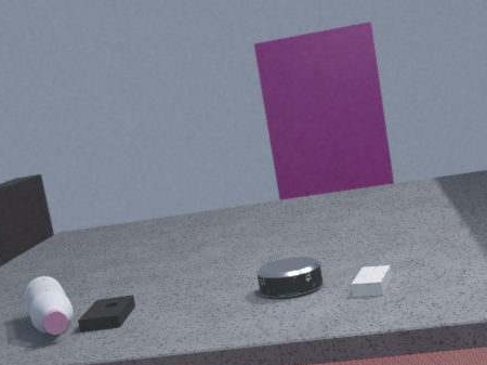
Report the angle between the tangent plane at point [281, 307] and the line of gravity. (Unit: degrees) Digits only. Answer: 90
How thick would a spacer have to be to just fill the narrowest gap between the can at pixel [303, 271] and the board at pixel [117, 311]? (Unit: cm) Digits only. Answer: 18.2
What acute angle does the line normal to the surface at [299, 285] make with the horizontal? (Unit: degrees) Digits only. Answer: 0
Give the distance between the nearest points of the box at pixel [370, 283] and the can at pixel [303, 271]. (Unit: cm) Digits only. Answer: 5.1
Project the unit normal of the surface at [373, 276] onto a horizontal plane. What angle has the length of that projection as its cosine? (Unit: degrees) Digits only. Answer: 89
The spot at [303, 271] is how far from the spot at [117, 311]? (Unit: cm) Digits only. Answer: 25.1
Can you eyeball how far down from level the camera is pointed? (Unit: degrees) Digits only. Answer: 7
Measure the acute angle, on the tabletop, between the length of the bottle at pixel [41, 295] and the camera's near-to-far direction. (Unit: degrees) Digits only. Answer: 18
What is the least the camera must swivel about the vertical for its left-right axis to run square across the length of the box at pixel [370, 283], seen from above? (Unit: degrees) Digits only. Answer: 20
